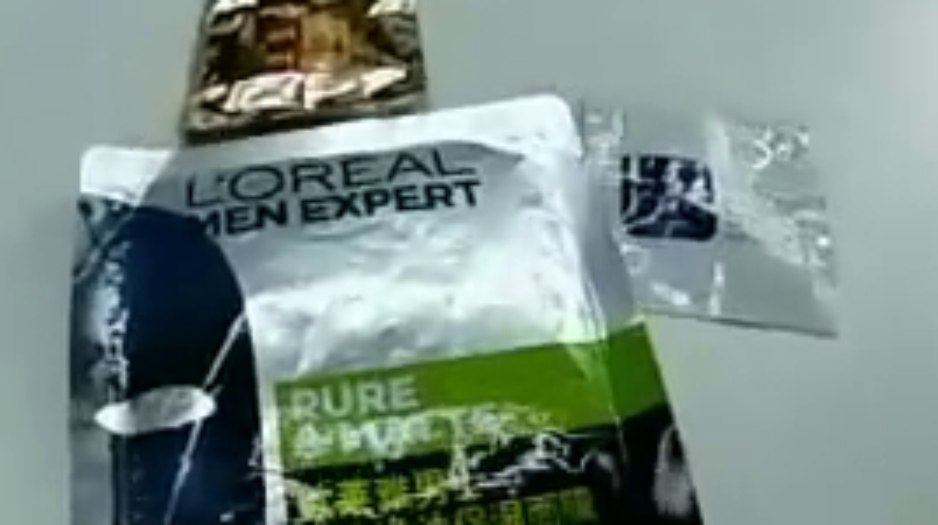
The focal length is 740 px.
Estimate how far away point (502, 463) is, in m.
0.131
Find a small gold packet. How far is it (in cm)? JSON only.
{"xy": [295, 54], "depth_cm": 19.7}
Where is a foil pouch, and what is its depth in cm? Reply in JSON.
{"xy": [386, 495], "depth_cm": 12.8}
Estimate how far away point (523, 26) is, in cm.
20.3
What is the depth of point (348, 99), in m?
0.186
